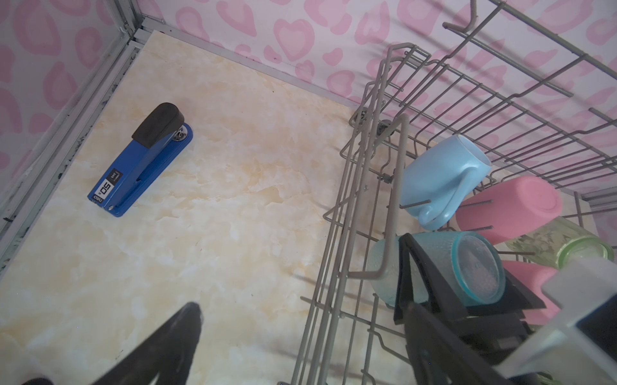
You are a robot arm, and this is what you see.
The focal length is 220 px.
[request] Range to the teal tumbler located at (438, 254)? Report lengths in centimetres. Reply in plain English.
[reply] The camera is separated from the teal tumbler located at (438, 254) by 20.2 cm.
[request] What's the camera's distance to the blue stapler located at (140, 164)? Report lengths in centimetres. Reply in plain English.
[reply] The blue stapler located at (140, 164) appears at a camera distance of 26.8 cm.
[request] how far away is the blue stapler located at (140, 164) from the teal tumbler located at (438, 254)
Report lengths in centimetres. Reply in plain English.
[reply] Between the teal tumbler located at (438, 254) and the blue stapler located at (140, 164), the distance is 34.7 cm.
[request] The spot at (115, 274) is how far from the spot at (93, 309)? Report lengths in centimetres. Reply in plain English.
[reply] The Euclidean distance from the spot at (93, 309) to the spot at (115, 274) measures 3.8 cm.
